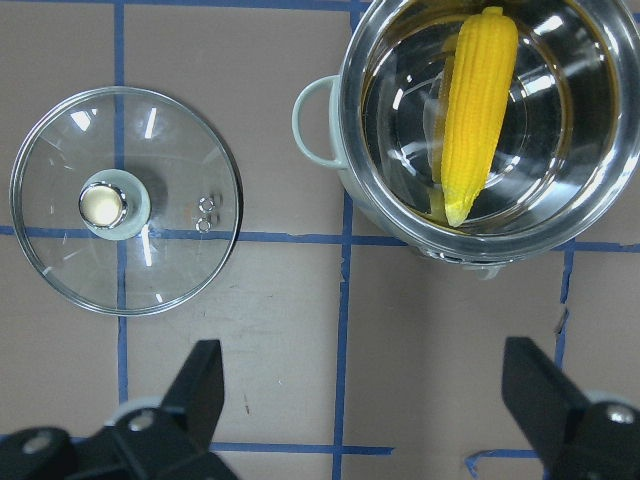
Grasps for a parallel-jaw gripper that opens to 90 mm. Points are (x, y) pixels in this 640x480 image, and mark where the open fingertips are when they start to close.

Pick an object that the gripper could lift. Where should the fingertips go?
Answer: [[73, 208], [164, 198]]

